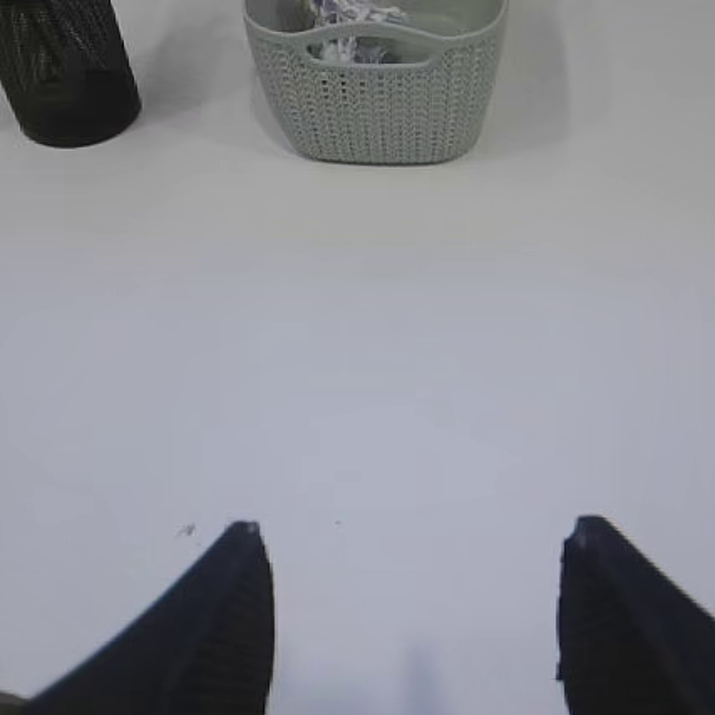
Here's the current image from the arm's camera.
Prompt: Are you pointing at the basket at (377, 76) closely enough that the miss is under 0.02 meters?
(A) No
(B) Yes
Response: A

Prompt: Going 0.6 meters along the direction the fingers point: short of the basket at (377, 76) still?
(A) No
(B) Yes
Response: A

